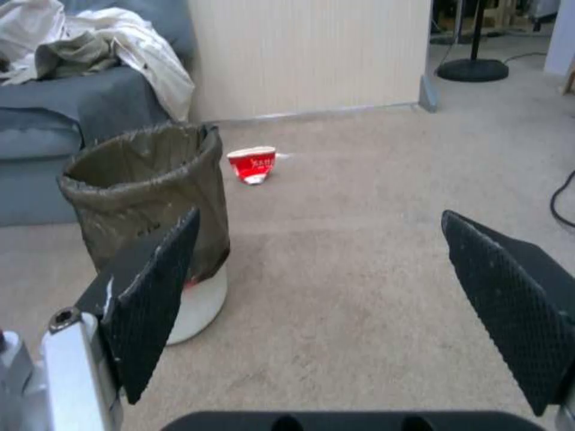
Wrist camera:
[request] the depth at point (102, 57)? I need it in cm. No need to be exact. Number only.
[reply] 104
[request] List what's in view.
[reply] A lined trash can, a red and white cup or tub on the floor, a blue-grey couch with clothes on it, a pale panel, a round black stand base, a dark cable and the gripper's fingers.
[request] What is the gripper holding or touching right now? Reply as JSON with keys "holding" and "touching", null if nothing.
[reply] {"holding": null, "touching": null}
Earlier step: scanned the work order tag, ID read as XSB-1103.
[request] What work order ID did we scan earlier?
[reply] XSB-1103
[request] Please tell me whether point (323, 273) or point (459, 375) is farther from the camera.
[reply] point (323, 273)
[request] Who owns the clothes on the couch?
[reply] Can't tell from the photo.
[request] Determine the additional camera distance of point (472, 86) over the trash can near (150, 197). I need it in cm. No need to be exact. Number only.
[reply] 120
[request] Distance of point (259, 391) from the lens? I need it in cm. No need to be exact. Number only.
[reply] 44
